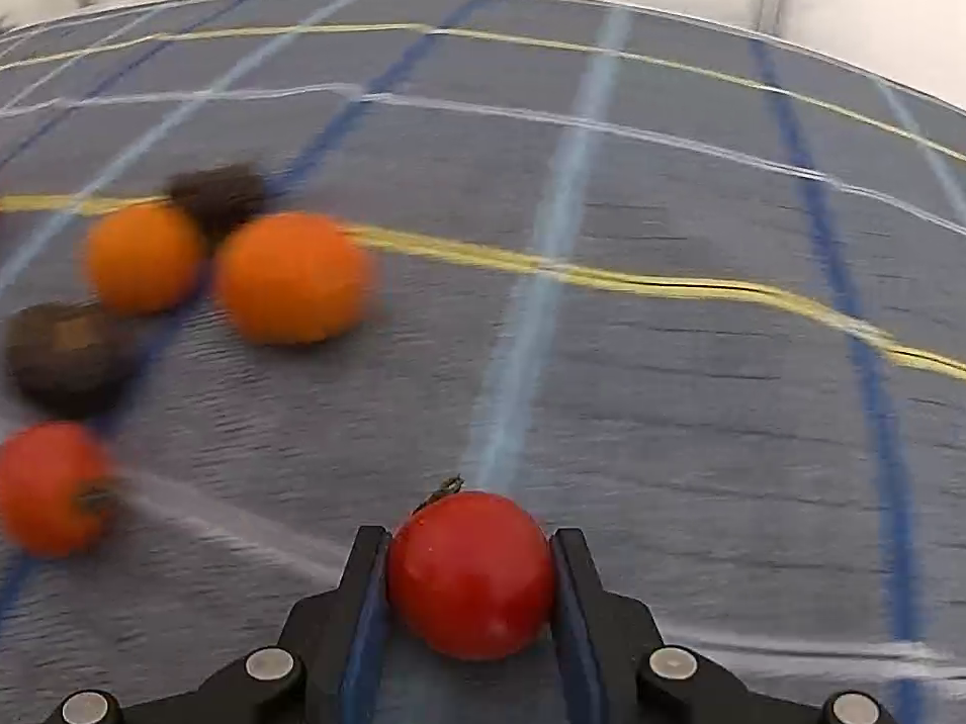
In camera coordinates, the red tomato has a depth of 97 millimetres.
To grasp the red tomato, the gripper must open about 31 millimetres.
